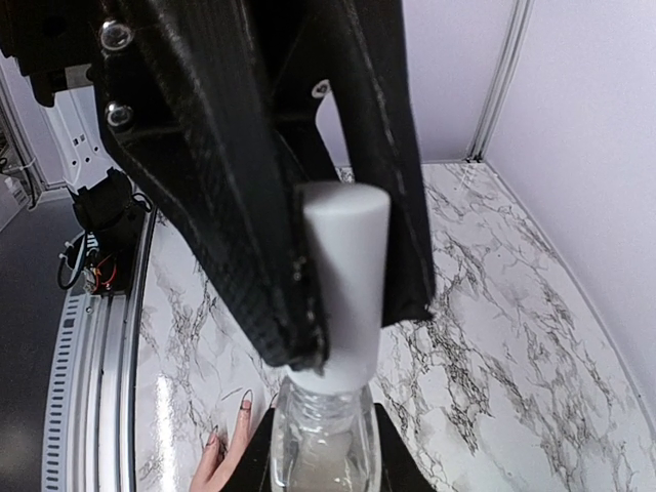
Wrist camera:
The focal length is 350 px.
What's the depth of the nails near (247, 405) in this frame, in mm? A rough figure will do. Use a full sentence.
The distance from the camera to the nails near (247, 405) is 344 millimetres.
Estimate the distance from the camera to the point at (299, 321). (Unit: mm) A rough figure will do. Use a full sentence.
In camera coordinates, the point at (299, 321) has a depth of 50 millimetres.
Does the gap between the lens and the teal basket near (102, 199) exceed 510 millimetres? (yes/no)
I don't see any teal basket in this image.
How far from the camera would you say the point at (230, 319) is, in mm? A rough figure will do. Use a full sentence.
From the viewpoint of this photo, the point at (230, 319) is 447 millimetres away.
